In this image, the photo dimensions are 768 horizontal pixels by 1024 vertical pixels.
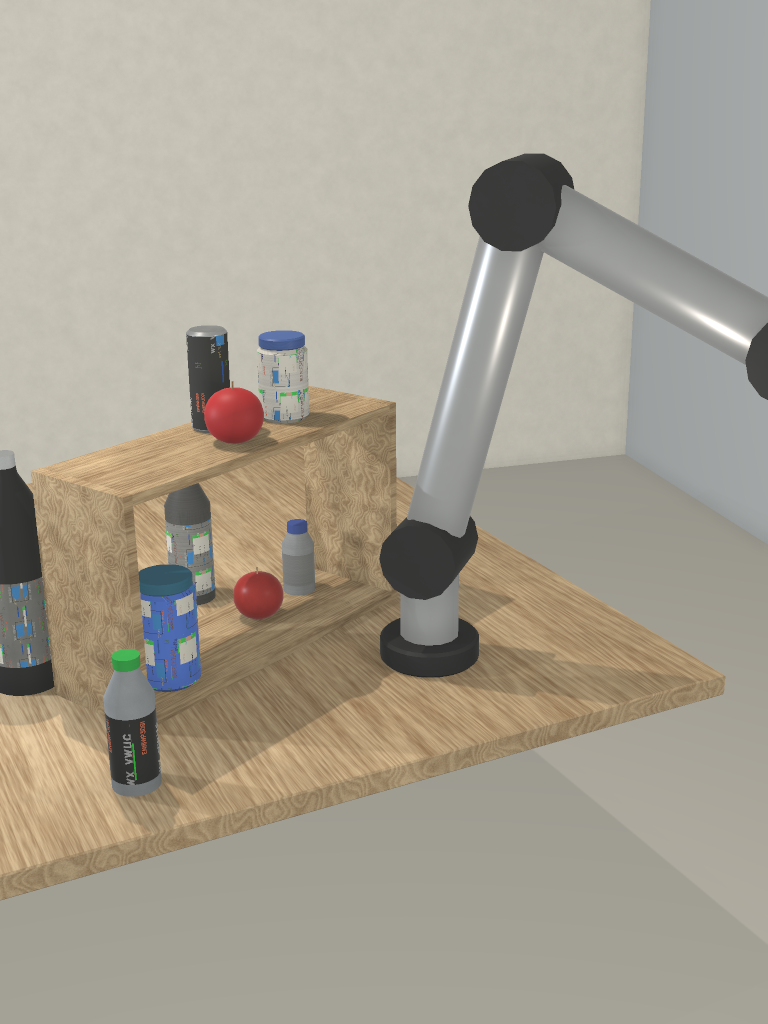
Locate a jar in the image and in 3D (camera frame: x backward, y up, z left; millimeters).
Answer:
[283, 376], at (-1702, 179, 133)

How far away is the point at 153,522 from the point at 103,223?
2.679 m

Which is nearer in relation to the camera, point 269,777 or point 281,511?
point 269,777

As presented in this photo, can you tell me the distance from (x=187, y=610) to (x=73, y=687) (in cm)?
17.9

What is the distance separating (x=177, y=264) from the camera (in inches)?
186.91

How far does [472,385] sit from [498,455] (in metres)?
3.843

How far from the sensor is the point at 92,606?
1.544 meters

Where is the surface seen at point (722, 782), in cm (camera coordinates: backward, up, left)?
(-308.3, -64.9, -81.2)

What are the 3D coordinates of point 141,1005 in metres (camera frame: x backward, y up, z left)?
(-2.386, -0.916, 0.450)

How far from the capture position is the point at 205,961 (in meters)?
2.499

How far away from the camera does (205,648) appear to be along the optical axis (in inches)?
68.43

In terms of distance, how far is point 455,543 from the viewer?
5.364ft

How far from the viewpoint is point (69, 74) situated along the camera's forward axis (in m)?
4.433

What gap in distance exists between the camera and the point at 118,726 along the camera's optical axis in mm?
1393

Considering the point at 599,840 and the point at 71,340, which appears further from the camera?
the point at 71,340

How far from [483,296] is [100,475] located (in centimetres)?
50.1

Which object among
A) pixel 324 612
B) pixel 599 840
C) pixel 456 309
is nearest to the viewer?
pixel 324 612

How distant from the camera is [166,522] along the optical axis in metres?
1.878
